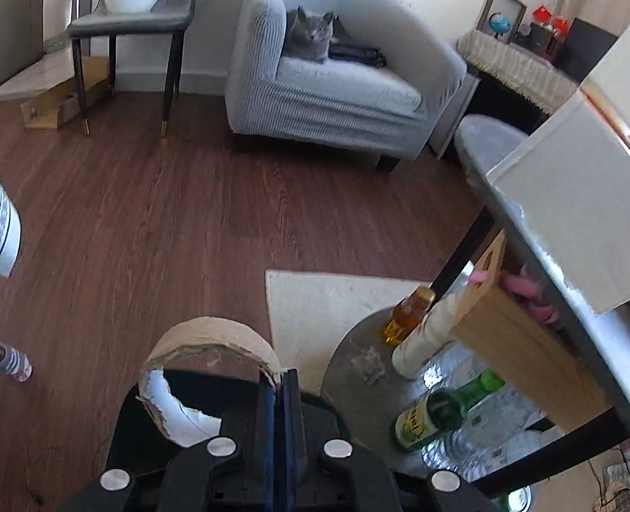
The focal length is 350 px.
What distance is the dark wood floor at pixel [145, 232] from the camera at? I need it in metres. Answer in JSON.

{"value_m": 0.775}

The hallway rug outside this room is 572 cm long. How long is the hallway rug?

572 cm

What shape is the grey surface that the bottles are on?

Round

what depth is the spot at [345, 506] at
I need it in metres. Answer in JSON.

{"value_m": 0.061}

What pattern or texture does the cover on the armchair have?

Fine ribbed stripes

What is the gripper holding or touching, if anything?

The gripper is holding a curved, tan ring that looks like cardboard, with white on its inside.

